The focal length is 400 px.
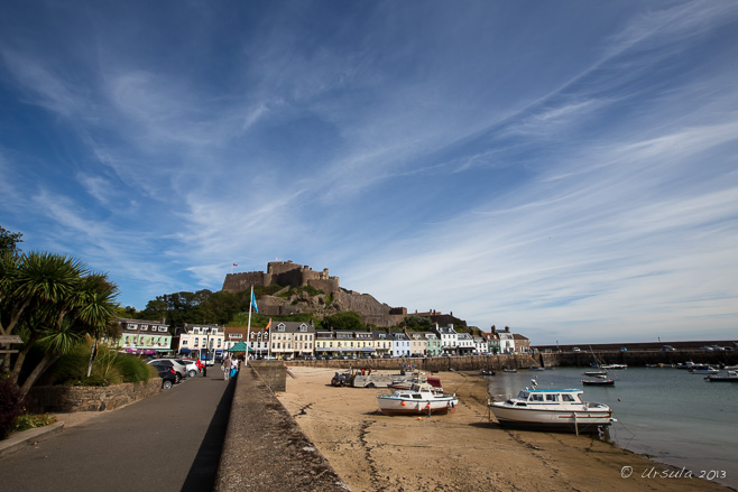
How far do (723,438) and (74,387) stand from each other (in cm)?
2784

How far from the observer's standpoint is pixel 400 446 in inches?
584

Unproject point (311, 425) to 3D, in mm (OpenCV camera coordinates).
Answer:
(-2595, 8062, 18016)

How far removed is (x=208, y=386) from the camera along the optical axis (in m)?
21.1

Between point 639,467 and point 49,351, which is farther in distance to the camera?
point 639,467

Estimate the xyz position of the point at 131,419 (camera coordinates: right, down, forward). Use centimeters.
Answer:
(-634, 465, 1072)

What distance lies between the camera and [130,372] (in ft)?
49.1

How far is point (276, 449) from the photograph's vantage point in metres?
5.09

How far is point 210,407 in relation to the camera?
13.3 meters

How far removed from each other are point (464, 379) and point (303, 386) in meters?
29.0

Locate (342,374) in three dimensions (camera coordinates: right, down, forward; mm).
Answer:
(-2750, 13459, 41844)

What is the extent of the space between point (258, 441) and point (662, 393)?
47038 millimetres

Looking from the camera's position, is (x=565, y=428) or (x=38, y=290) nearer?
(x=38, y=290)

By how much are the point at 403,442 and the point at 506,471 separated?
15.0 feet

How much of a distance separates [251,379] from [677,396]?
40.8 meters

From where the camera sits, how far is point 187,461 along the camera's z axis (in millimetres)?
6855

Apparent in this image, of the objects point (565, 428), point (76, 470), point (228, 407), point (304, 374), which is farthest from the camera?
point (304, 374)

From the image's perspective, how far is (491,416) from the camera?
23.7m

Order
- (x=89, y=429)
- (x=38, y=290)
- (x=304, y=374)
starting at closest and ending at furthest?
(x=89, y=429), (x=38, y=290), (x=304, y=374)

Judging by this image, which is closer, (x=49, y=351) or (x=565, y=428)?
(x=49, y=351)

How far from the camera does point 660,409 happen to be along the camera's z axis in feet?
95.8

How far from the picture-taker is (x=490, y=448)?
49.7 feet

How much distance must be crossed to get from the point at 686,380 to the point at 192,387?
205 ft
